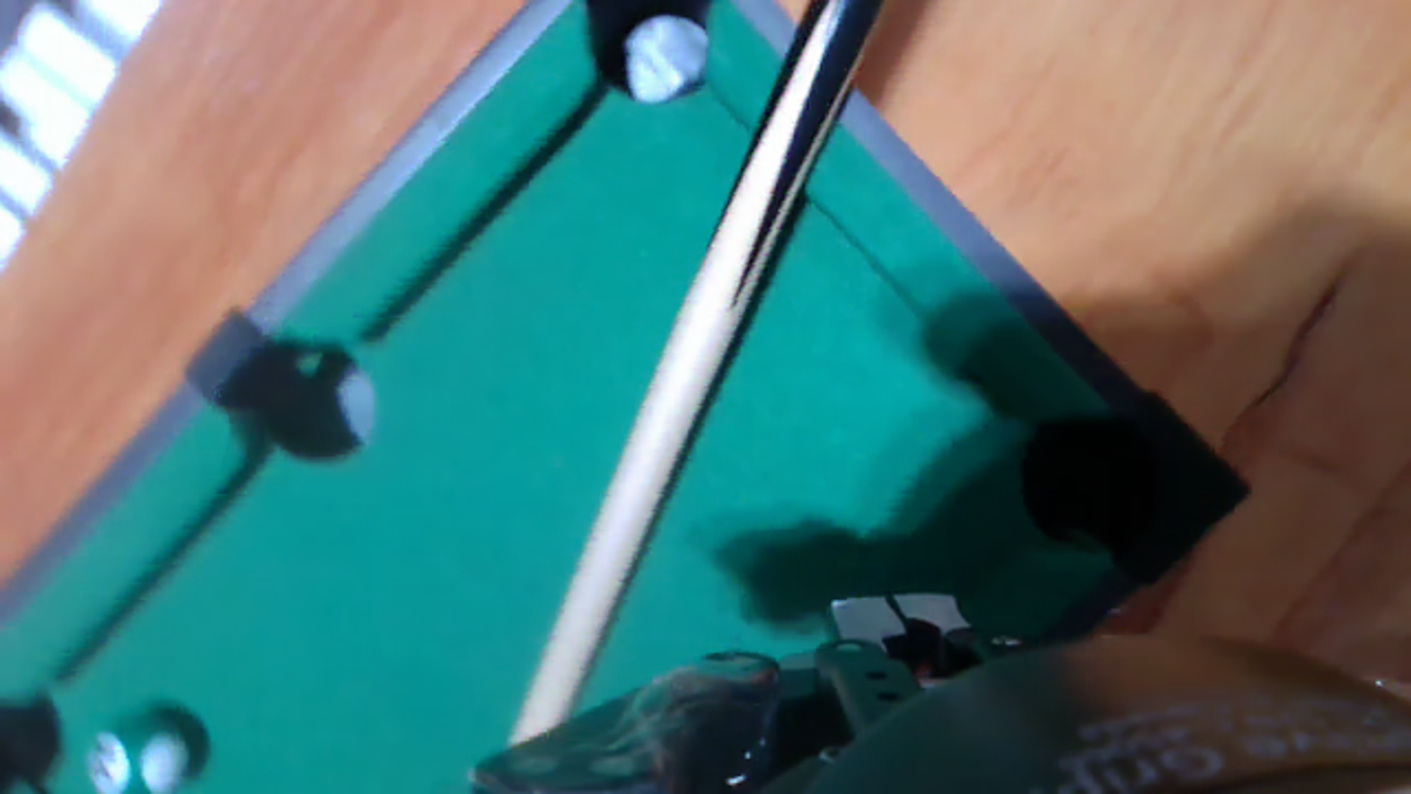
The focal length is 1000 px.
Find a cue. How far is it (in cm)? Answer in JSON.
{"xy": [669, 440], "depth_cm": 27.8}
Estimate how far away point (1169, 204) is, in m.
0.338
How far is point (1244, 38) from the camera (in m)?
0.333
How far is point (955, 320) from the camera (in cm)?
27.6
